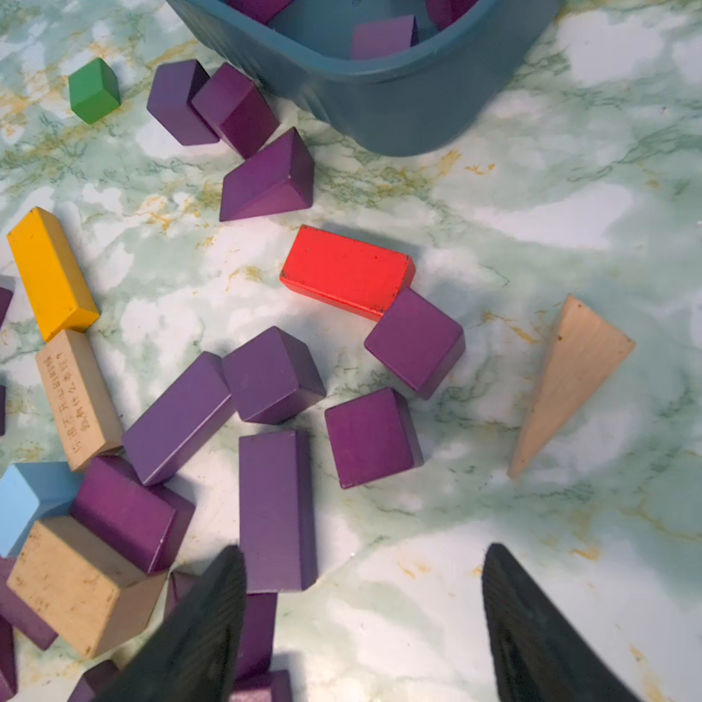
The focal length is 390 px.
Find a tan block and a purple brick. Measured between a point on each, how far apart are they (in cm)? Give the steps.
Tan block: pixel (75, 581), depth ~ 16.7 cm
Purple brick: pixel (192, 408), depth ~ 18.9 cm
Offset in the image plane ~ 7.7 cm
Depth offset = 18.9 - 16.7 = 2.2 cm
Straight-line distance = sqrt(offset in the image plane**2 + depth offset**2) = sqrt(7.7**2 + 2.2**2) = 8.0 cm
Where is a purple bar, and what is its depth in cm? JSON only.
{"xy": [274, 459], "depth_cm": 17.1}
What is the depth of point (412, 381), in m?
0.15
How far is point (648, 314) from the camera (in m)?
0.16
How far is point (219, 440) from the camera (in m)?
0.20
